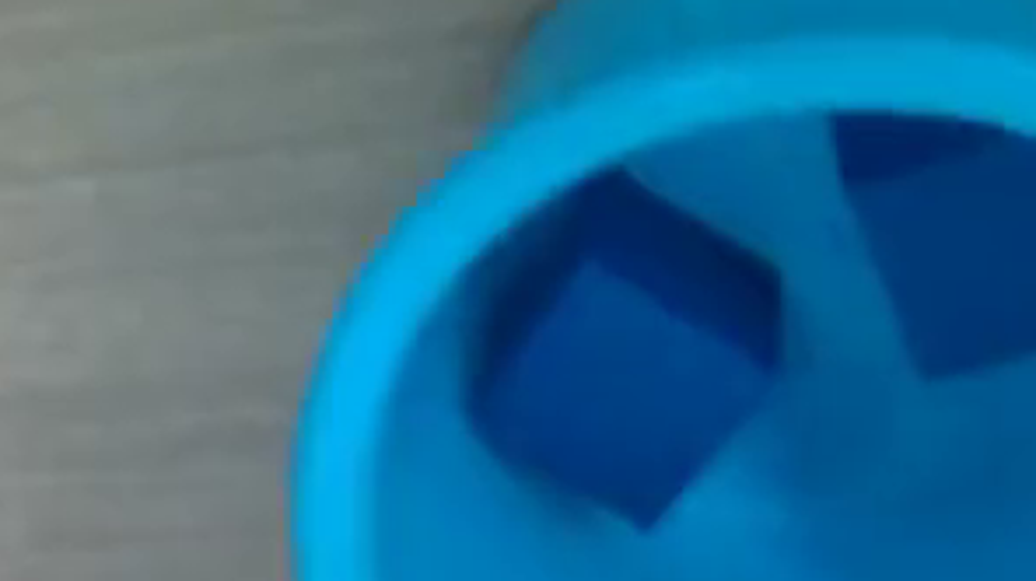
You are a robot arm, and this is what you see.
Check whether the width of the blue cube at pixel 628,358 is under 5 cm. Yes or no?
yes

